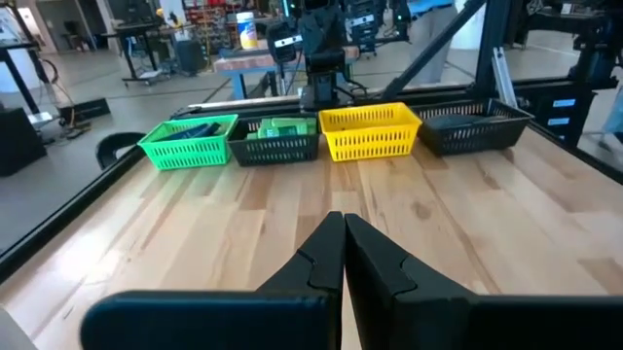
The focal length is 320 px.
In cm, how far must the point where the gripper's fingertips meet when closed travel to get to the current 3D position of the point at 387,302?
4.9

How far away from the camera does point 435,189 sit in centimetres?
42.2

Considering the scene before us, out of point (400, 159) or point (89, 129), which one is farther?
point (89, 129)

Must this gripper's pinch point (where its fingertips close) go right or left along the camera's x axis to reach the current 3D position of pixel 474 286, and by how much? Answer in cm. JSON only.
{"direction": "right", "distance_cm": 13.5}

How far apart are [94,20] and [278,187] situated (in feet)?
18.213

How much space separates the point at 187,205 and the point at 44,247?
6.83 inches

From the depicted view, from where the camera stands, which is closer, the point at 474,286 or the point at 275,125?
the point at 474,286

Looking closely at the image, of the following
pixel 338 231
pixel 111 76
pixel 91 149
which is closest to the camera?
pixel 338 231

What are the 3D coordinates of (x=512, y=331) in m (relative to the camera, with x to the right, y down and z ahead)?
(0.023, 0.017, 0.036)

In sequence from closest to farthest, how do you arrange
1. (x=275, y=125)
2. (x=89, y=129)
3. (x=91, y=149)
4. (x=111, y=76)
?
(x=275, y=125)
(x=91, y=149)
(x=89, y=129)
(x=111, y=76)

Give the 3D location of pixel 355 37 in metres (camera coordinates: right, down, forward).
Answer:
(0.072, -0.240, 0.538)

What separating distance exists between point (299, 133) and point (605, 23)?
685 millimetres

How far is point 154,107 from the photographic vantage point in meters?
3.991

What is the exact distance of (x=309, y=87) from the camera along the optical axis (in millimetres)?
791

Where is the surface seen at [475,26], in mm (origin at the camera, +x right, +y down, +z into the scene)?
(359, -336, 693)

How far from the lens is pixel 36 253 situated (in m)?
0.380

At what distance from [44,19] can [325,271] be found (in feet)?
19.896

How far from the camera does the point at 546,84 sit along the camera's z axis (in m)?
0.706

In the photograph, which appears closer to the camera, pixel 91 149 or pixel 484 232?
pixel 484 232

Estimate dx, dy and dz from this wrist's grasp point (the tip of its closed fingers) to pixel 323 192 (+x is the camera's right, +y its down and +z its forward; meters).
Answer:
(0.004, 0.002, 0.331)

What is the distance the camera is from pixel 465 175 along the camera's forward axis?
447 millimetres

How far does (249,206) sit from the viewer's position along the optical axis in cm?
42.9

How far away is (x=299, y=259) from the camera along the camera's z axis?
0.237 feet

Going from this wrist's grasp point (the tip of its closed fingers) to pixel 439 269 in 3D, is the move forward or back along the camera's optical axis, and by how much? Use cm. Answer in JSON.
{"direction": "forward", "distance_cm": 19.3}

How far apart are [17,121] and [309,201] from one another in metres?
3.717

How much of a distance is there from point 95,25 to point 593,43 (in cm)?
569.9

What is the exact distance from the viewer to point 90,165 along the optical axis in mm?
2751
